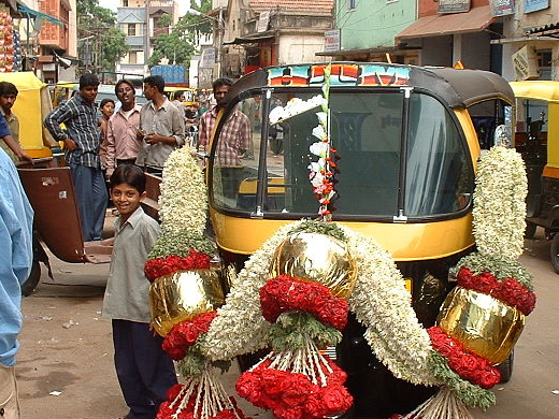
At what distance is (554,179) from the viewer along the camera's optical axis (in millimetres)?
11287

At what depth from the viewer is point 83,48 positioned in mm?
79782

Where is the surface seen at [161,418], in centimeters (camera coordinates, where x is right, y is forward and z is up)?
(-60, 480, -107)

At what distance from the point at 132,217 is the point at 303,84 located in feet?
4.38

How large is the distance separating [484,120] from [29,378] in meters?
4.18

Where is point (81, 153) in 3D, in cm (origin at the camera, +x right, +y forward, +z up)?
(-213, 1020, 60)

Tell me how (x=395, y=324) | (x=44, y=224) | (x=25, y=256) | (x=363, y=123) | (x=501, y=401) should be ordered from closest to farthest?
(x=25, y=256) → (x=395, y=324) → (x=363, y=123) → (x=501, y=401) → (x=44, y=224)

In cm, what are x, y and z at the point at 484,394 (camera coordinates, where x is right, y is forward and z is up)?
(97, 436, -88)

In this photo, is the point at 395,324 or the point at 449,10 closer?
the point at 395,324

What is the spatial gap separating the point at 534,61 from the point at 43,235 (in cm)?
1518

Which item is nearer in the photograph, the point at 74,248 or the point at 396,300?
the point at 396,300

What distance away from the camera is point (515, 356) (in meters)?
7.59

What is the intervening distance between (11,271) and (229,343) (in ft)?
5.23

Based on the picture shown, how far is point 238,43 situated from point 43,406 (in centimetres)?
4201

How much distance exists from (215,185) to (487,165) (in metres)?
1.63

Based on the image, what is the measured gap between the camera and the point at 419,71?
5417mm

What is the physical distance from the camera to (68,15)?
62.7 meters

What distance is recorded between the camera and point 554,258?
439 inches

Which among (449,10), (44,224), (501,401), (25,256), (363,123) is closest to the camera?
(25,256)

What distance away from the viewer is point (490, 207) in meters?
5.17

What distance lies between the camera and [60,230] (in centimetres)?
885

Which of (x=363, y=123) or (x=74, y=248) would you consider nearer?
(x=363, y=123)

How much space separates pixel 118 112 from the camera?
35.5ft
